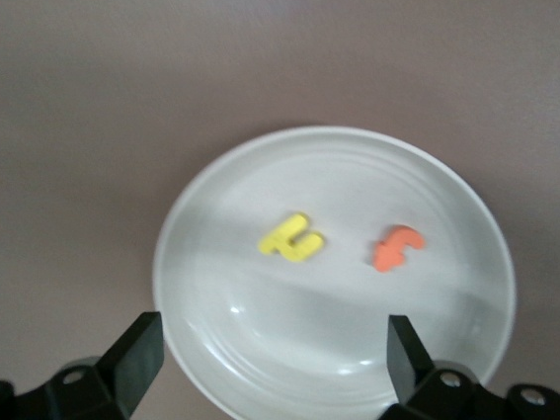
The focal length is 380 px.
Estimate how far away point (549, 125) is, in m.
0.200
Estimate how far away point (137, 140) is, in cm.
22.7
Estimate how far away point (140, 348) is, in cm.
12.9
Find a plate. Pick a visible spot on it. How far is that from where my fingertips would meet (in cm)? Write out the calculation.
Where the fingertips would meet: pixel (278, 323), depth: about 16.4 cm
Plate: pixel (280, 338), depth: about 24.3 cm
Forward = object depth - fingertip depth = 24.3 - 16.4 = 7.9 cm
Right of the fingertips: about -0.4 cm
Down from the fingertips: about 3.8 cm
Total distance = sqrt(forward^2 + right^2 + down^2) = sqrt(7.9^2 + (-0.4)^2 + 3.8^2) = 8.8 cm
